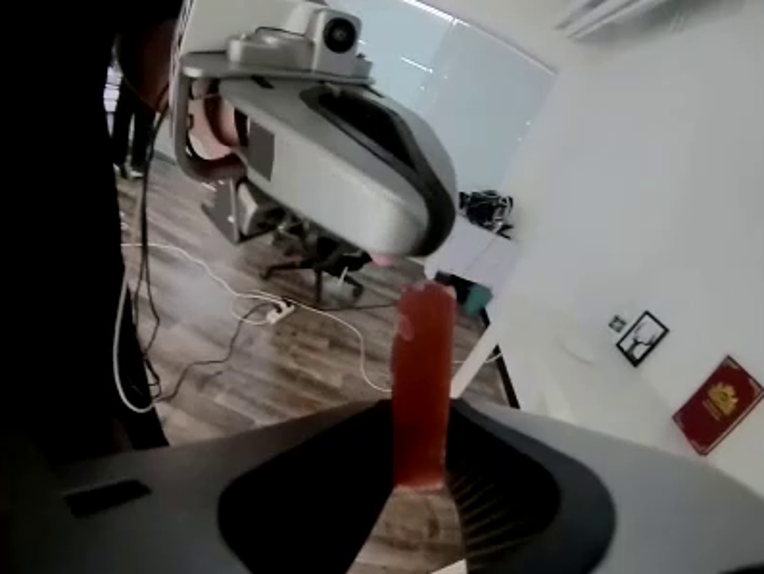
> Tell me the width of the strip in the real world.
0.8 in
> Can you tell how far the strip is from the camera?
3.7 in
